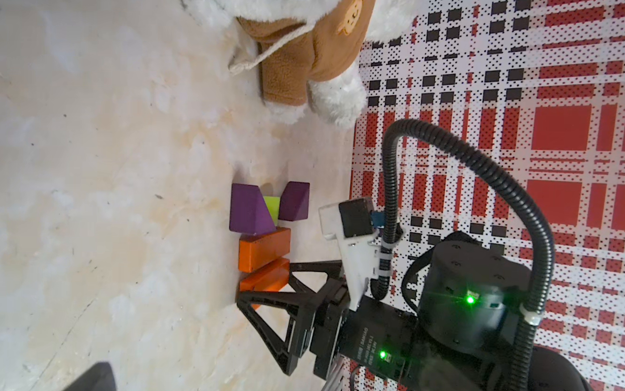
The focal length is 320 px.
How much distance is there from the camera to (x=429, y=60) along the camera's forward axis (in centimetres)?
64.9

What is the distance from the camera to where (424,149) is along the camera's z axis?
0.66 m

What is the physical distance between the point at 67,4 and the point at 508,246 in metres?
0.68

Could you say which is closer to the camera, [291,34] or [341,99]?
[291,34]

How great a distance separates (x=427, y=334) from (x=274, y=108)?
0.23 meters

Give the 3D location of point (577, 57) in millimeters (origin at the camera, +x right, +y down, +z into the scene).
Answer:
(413, -205, 577)

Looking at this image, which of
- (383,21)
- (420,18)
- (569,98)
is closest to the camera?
(383,21)

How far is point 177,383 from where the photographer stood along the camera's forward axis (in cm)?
23.7

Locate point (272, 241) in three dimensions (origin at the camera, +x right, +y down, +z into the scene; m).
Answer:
(-0.045, 0.047, 0.336)

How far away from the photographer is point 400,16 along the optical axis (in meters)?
0.39

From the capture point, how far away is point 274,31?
261mm

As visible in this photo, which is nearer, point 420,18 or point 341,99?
point 341,99

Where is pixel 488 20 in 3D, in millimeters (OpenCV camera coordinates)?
(301, -287, 616)

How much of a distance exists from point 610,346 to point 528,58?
0.45 metres

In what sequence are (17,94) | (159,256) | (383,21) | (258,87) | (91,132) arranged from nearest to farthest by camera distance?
1. (17,94)
2. (91,132)
3. (159,256)
4. (258,87)
5. (383,21)

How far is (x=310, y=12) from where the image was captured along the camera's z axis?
8.88 inches

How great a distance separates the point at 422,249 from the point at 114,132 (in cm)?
60.4

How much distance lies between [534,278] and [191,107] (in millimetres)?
251

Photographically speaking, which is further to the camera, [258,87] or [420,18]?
[420,18]

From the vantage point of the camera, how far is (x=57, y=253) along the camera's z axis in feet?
0.48

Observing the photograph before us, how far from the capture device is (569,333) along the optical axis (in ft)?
1.94

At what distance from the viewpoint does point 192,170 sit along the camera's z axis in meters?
0.23

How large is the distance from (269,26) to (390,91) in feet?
1.53
